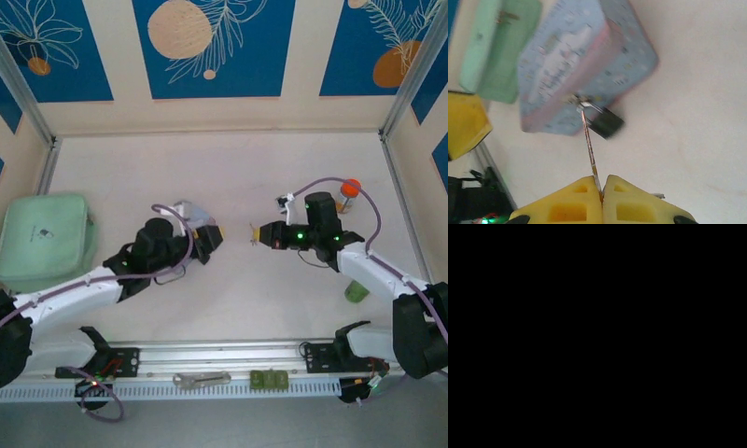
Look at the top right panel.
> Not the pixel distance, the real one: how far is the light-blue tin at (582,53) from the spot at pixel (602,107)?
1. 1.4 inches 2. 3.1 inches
2.
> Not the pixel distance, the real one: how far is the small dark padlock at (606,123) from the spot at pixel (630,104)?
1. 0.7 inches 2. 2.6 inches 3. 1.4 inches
3.
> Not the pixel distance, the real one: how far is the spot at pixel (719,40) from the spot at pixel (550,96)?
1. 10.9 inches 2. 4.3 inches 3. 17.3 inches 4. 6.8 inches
4.
